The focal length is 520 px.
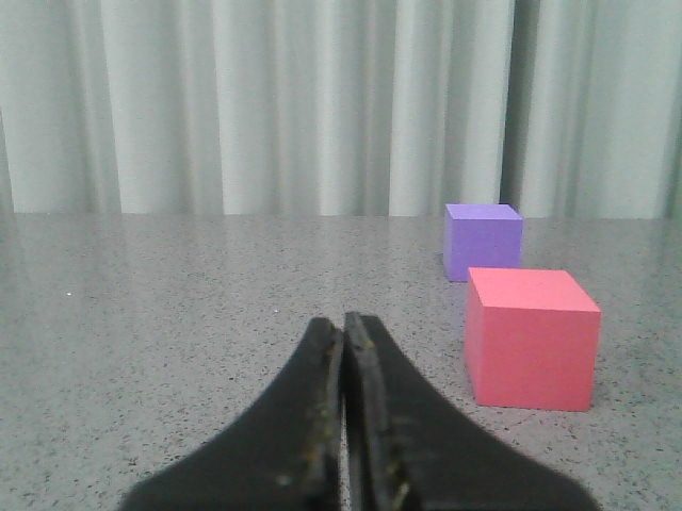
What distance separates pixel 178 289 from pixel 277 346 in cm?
14.8

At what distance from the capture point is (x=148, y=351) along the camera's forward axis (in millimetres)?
360

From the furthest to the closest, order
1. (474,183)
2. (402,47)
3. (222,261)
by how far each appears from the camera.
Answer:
(474,183) > (402,47) > (222,261)

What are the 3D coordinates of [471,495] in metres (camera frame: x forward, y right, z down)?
(0.057, 0.014, 0.029)

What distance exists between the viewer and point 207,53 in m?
0.705

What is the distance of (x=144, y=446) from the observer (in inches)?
10.44

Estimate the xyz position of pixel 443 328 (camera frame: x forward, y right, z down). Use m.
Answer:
(0.390, 0.076, 0.072)

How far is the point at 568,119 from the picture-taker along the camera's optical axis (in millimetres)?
698

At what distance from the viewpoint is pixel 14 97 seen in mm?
700

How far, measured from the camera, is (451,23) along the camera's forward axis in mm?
675

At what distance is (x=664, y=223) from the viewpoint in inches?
26.47

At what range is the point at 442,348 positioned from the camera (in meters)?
0.359

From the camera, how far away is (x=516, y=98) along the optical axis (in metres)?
0.698

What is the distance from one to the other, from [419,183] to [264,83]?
25.1 cm

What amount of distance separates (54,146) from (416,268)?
545 mm

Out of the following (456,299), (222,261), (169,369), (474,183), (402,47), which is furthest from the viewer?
(474,183)

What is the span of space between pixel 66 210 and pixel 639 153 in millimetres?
794

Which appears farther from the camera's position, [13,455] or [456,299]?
[456,299]

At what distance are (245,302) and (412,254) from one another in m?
0.199

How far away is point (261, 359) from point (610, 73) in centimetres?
59.5

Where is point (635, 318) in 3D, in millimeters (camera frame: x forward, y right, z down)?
(404, 225, 67)

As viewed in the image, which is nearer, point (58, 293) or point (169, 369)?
point (169, 369)

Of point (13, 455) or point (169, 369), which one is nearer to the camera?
point (13, 455)
